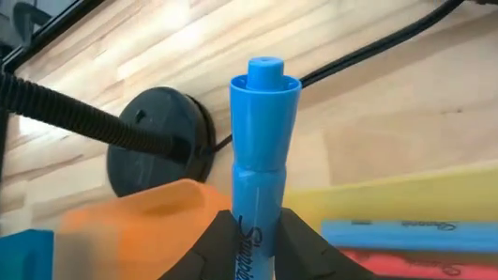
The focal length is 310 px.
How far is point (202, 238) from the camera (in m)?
0.08
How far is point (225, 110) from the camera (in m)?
0.30
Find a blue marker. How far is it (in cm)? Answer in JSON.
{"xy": [403, 235], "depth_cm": 18.2}
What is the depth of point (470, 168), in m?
0.18
